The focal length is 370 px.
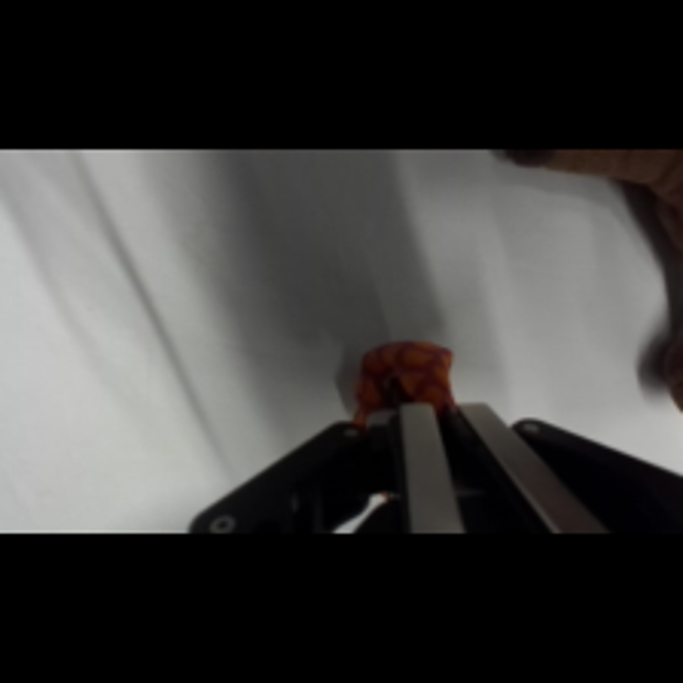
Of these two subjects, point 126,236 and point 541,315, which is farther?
point 541,315

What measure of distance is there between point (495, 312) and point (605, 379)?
79 millimetres

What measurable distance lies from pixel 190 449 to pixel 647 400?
0.265 m

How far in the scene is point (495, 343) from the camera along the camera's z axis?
203 millimetres

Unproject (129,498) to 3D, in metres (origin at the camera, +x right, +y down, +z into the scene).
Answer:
(-0.119, 0.086, 0.206)

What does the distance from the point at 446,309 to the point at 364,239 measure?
0.188 feet

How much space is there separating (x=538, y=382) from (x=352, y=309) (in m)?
0.115

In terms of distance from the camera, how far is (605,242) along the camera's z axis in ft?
0.642

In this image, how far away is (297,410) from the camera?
20.2cm

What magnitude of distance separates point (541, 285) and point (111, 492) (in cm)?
26.1

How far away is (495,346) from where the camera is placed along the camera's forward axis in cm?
20.3

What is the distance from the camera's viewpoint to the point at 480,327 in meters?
0.200

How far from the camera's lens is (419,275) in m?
0.192

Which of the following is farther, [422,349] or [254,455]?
[254,455]

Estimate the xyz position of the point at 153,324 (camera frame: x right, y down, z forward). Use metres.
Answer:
(-0.096, -0.011, 0.187)

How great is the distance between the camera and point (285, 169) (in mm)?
177

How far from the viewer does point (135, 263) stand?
181 mm

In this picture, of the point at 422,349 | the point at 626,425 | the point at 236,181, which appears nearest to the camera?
the point at 422,349

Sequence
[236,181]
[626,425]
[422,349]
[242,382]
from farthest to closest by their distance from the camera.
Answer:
[626,425]
[242,382]
[236,181]
[422,349]

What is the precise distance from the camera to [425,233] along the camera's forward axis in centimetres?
18.8

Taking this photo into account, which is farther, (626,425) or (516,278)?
(626,425)

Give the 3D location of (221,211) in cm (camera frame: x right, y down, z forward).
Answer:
(-5.9, -6.5, 17.8)

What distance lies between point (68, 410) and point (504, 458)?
21.1cm
